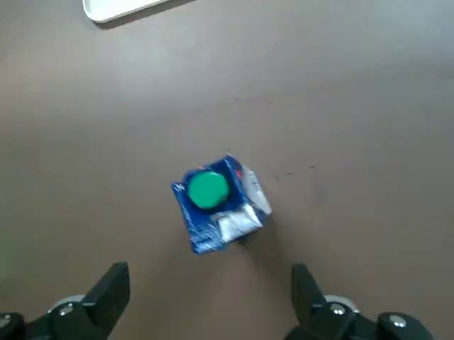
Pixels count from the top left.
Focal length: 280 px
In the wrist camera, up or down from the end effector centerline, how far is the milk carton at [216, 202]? 1.7 cm up
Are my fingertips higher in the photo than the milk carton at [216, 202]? no
